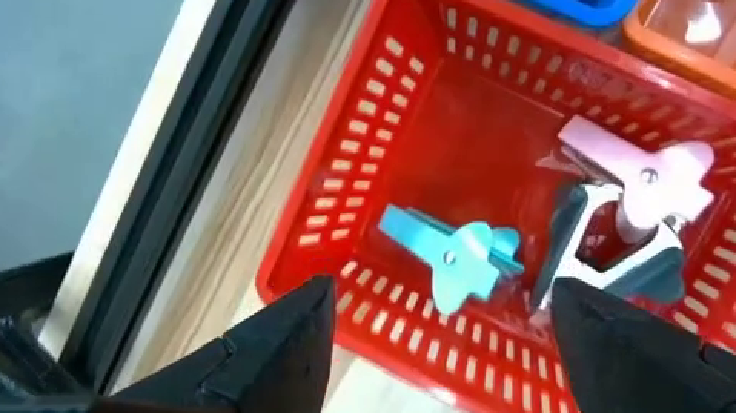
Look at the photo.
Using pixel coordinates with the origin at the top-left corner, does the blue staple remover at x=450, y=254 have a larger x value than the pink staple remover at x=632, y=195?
no
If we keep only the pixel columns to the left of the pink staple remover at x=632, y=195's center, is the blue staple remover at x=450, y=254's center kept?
yes
